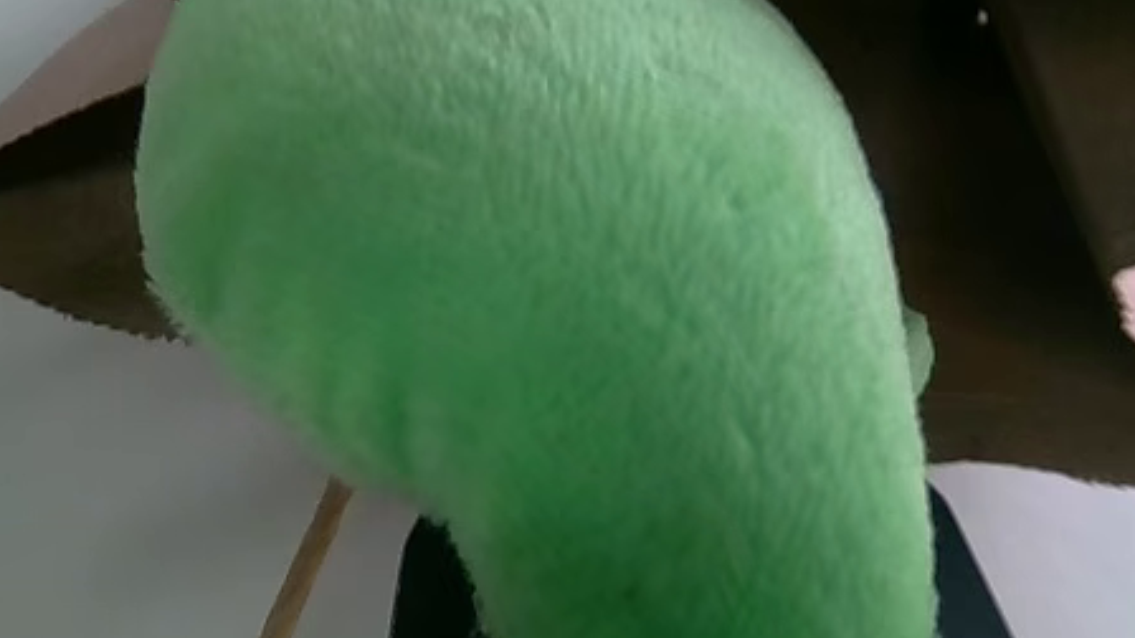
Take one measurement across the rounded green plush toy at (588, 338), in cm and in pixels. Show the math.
Real size ≈ 3.8 cm
Endpoints: (406, 494), (847, 118)
Size in the image = √((847 − 406)² + (494 − 118)²) = 580 px
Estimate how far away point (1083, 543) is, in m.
0.182
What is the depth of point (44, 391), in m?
0.168
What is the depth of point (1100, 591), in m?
0.178
